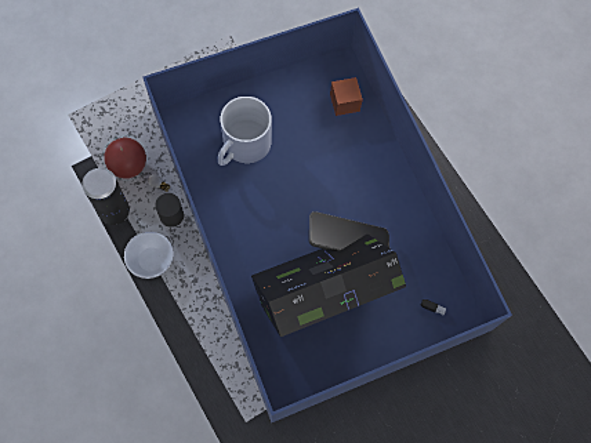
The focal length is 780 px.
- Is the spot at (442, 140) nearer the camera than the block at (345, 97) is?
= No
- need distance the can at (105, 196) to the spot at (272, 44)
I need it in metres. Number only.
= 0.40
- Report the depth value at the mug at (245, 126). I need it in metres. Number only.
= 1.42
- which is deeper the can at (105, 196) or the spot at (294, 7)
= spot at (294, 7)
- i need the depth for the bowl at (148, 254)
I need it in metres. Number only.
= 1.33
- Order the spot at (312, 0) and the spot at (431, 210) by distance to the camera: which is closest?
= spot at (431, 210)
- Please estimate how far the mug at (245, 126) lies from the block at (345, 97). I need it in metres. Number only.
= 0.19
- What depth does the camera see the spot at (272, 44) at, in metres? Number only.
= 1.37
